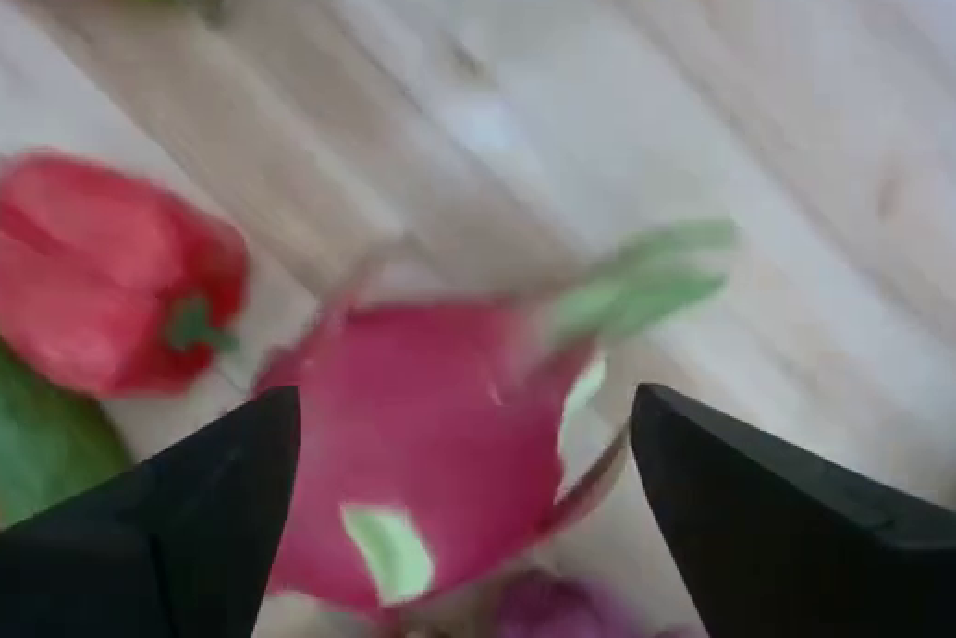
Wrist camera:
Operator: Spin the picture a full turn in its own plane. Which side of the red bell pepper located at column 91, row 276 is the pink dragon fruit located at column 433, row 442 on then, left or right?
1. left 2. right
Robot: 2
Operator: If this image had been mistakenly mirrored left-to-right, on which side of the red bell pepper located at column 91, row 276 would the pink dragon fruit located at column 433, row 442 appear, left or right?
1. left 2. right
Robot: 1
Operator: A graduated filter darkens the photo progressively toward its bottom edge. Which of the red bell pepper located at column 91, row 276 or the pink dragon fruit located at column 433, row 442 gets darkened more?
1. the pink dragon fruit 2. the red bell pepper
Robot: 1
